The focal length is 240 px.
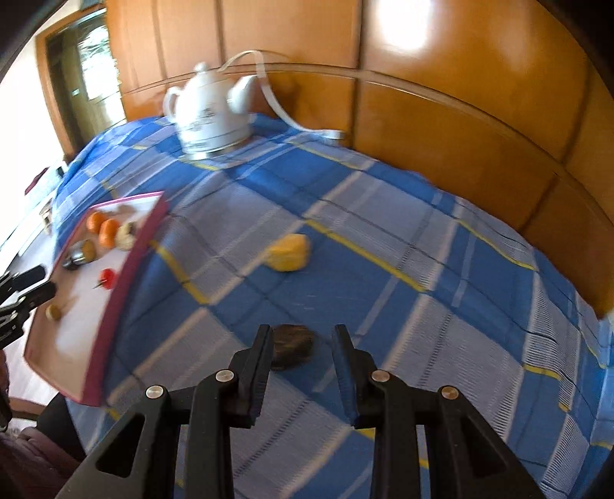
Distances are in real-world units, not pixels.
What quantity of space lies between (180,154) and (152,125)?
17.14 inches

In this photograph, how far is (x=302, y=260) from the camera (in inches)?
9.62

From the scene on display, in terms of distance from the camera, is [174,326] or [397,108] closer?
[174,326]

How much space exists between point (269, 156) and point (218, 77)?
0.650 ft

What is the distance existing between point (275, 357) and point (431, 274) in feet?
0.65

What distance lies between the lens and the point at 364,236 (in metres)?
0.28

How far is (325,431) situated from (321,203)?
0.27m

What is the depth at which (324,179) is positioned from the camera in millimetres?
347

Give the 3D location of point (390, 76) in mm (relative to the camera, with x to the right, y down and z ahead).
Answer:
(150, -325, 280)

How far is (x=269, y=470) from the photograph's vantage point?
134 millimetres

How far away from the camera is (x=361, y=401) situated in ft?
0.23

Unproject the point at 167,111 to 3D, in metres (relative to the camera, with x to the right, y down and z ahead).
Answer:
(-0.304, -0.354, 0.383)

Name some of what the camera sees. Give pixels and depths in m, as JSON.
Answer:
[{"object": "dark brown fruit", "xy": [293, 345], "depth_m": 0.167}, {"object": "tray", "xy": [127, 261], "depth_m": 0.219}]

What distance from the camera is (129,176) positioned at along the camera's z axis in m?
0.38

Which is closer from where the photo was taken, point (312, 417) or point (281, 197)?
point (312, 417)

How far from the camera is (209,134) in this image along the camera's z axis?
0.36 meters

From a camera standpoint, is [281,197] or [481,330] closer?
[481,330]

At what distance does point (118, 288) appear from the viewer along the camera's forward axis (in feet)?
0.67
